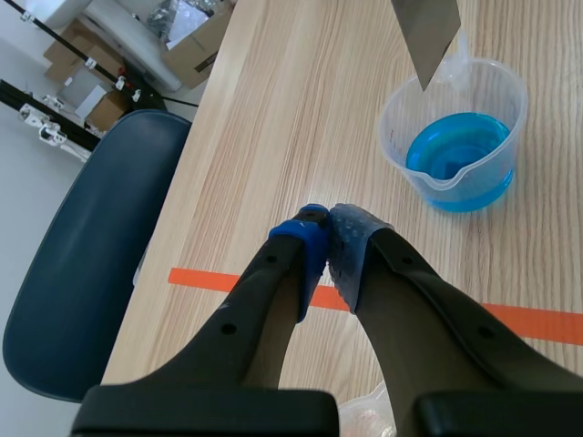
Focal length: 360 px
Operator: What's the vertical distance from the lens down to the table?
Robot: about 29.1 cm
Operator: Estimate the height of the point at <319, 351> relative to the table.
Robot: about 0.0 cm
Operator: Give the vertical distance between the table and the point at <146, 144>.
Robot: about 3.1 cm
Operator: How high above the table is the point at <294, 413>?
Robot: about 24.8 cm
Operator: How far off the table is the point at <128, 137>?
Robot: about 5.2 cm
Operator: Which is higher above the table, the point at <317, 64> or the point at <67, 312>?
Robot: the point at <67, 312>
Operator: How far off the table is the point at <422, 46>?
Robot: about 16.5 cm
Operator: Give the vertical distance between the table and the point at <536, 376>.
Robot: about 21.9 cm
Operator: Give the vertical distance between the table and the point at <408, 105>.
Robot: about 7.0 cm
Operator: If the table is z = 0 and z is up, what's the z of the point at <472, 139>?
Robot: about 2.7 cm
